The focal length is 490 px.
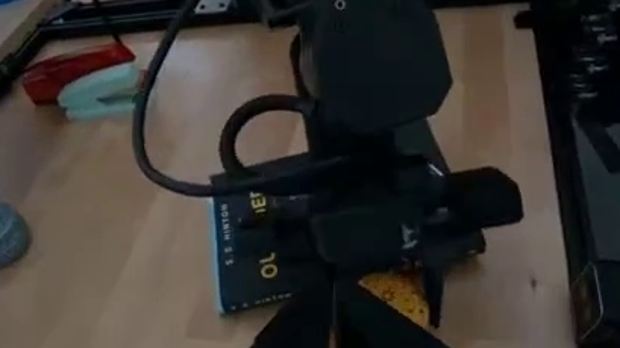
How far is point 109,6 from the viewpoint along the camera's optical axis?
809mm

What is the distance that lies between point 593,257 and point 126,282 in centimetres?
39.2

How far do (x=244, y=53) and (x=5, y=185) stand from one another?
13.46 inches

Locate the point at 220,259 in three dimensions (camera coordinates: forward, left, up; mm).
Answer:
(402, 75, -72)

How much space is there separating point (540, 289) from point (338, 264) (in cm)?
19.0

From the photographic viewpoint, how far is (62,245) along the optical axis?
484 mm

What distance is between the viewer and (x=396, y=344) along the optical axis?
73 mm

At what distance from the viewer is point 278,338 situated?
7.3 centimetres

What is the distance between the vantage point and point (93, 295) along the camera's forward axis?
434mm

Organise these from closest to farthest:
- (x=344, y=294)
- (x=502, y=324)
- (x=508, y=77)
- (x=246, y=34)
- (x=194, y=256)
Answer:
(x=344, y=294) → (x=502, y=324) → (x=194, y=256) → (x=508, y=77) → (x=246, y=34)

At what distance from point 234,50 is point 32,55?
36.1 cm

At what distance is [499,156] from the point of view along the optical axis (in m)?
0.47

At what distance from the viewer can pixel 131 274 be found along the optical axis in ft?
1.46

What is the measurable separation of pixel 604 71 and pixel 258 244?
0.53 m

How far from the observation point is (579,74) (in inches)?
26.74

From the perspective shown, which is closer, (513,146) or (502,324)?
(502,324)

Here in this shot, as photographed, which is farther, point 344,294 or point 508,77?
point 508,77

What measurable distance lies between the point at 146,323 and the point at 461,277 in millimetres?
265

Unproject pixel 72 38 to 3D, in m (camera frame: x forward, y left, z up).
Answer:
(0.787, 0.385, 0.218)

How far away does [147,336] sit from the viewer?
0.40 metres

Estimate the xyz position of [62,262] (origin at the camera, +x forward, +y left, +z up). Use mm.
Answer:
(468, 246, -88)

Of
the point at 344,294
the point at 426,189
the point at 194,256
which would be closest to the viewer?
the point at 344,294

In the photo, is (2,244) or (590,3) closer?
(2,244)
